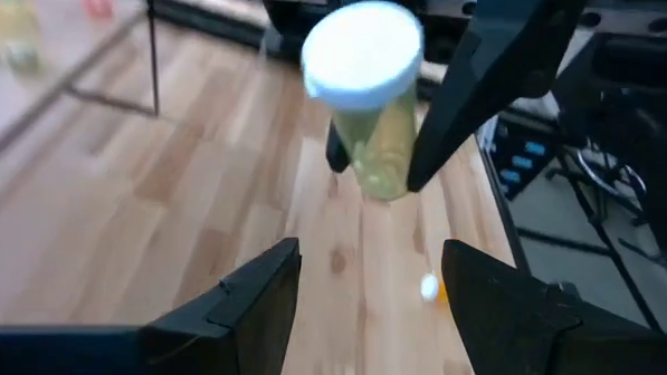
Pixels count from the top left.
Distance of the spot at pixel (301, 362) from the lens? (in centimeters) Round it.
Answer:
It's about 33 centimeters away.
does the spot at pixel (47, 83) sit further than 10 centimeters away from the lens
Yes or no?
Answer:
yes
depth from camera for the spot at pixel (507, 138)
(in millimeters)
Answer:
The spot at pixel (507, 138) sits about 767 millimeters away.
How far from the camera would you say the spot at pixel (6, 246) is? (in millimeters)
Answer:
329 millimeters or so.
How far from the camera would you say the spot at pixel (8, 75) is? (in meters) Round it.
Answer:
The camera is 0.26 meters from the spot at pixel (8, 75).
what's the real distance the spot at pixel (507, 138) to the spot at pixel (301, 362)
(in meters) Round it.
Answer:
0.65 meters
